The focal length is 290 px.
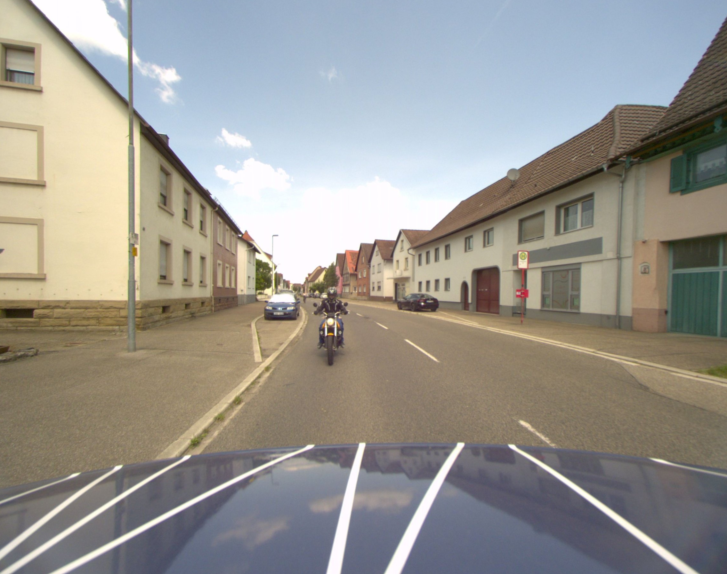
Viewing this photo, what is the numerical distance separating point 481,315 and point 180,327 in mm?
16032

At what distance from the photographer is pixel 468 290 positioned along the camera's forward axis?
21275mm

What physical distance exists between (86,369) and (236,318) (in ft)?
34.7

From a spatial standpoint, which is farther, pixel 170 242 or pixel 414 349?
pixel 170 242

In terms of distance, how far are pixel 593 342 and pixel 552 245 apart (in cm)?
648

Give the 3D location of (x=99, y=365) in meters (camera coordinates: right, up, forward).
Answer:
(-5.46, -1.62, 5.94)

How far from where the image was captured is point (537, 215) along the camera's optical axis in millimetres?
14674

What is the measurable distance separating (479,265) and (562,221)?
6629 millimetres

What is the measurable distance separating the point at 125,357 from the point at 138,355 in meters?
0.60

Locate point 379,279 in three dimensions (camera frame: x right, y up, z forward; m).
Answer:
(2.44, 1.08, 44.60)

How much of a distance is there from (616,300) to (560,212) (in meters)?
4.67

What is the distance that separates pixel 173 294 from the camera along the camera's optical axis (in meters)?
12.5

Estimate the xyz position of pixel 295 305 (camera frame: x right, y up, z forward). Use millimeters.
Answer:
(-3826, -1098, 16415)

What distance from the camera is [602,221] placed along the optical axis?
438 inches

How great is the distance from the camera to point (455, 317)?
1726 cm

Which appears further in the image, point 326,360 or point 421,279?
point 421,279

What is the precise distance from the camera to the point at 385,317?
17827 mm

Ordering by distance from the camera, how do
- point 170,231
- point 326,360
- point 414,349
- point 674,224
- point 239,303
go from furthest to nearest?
point 239,303 → point 170,231 → point 674,224 → point 414,349 → point 326,360

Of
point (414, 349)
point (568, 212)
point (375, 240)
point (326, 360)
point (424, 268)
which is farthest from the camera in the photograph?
point (375, 240)

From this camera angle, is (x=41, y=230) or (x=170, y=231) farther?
(x=170, y=231)

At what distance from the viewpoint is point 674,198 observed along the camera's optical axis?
9.05m

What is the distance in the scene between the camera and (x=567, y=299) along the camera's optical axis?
500 inches

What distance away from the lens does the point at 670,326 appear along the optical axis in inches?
365
